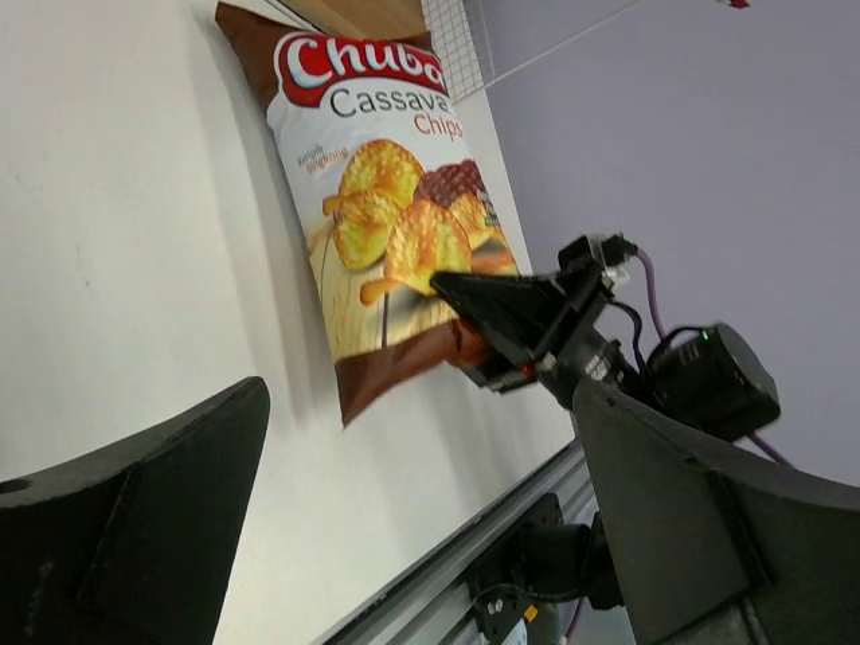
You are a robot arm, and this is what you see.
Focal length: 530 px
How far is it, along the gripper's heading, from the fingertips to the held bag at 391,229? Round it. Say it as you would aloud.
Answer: seventeen centimetres
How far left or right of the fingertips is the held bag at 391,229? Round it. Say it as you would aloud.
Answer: left by two centimetres
